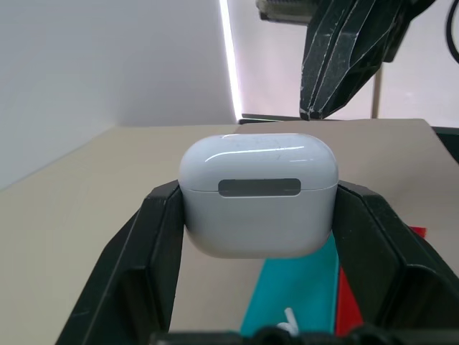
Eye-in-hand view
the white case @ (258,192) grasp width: 5 centimeters
